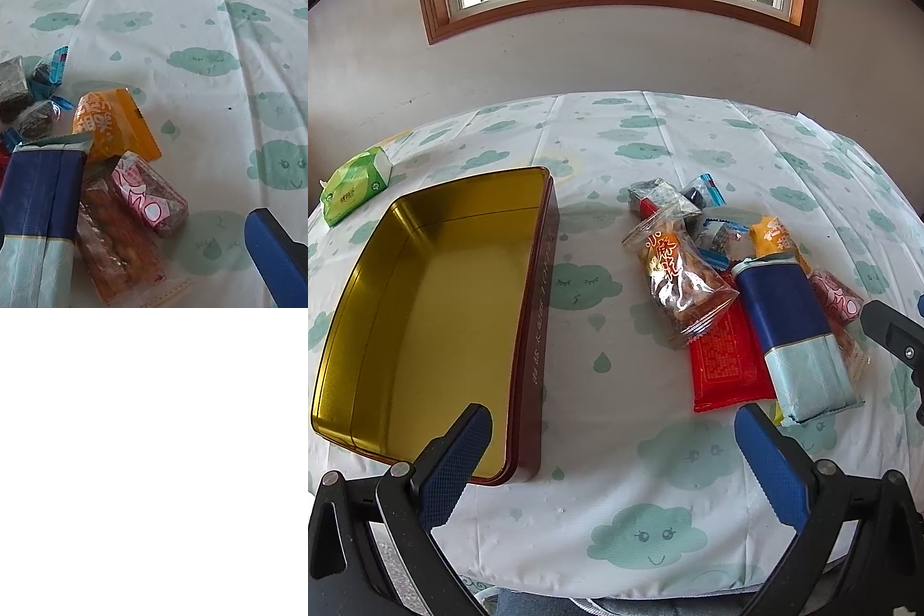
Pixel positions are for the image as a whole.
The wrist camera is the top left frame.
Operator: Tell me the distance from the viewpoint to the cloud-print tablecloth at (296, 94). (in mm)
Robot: 247
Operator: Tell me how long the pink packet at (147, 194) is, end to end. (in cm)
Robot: 5.4
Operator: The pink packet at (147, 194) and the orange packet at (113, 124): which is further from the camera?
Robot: orange packet
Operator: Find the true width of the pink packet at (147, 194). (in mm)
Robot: 27
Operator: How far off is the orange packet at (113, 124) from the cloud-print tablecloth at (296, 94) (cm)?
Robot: 17.1
